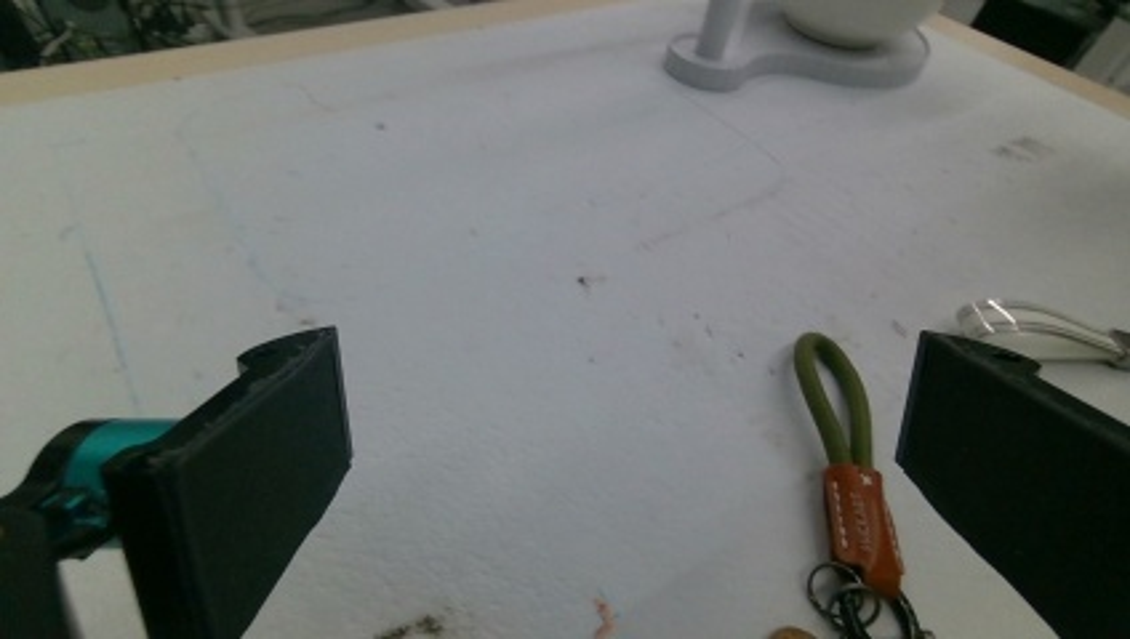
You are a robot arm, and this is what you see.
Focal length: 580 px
the orange tag width estimate	2.1 cm
approx. length of the orange tag	3.8 cm
